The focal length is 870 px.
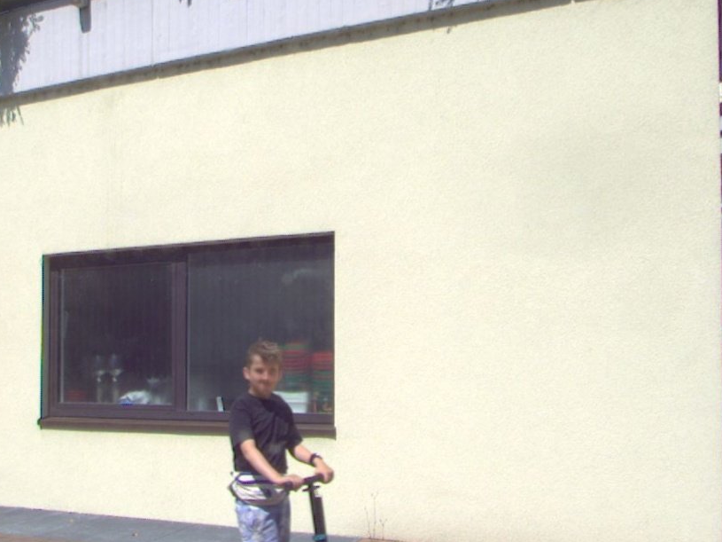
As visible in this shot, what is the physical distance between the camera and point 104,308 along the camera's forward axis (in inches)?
405

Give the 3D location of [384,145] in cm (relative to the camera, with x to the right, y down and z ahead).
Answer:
(16, -92, 696)

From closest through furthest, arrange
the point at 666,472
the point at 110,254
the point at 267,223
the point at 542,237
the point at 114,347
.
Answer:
the point at 666,472 < the point at 542,237 < the point at 267,223 < the point at 110,254 < the point at 114,347

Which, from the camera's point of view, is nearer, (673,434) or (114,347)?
(673,434)

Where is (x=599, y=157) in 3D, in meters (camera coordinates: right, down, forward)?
(1.60, -0.73, 6.45)

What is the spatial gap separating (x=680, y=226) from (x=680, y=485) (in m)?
1.65

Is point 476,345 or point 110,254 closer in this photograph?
point 476,345

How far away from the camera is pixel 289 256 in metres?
7.23

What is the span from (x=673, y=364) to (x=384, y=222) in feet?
7.28

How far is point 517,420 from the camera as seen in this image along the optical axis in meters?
6.43

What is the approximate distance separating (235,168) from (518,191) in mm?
2295

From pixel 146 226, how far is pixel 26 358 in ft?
5.82

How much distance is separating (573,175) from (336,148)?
5.87 ft

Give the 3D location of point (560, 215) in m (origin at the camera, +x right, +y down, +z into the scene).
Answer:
(1.37, -0.36, 6.49)

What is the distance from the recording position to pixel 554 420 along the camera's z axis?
6.34m

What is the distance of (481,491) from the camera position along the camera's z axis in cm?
642

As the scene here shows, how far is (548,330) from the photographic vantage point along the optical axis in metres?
6.43

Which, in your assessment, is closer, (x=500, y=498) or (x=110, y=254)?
(x=500, y=498)

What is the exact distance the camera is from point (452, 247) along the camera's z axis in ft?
22.0

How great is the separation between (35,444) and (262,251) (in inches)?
111

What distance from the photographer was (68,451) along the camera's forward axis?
7.63 meters

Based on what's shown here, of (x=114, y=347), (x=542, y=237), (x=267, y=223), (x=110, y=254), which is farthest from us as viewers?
(x=114, y=347)

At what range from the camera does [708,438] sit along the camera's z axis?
6.04 meters
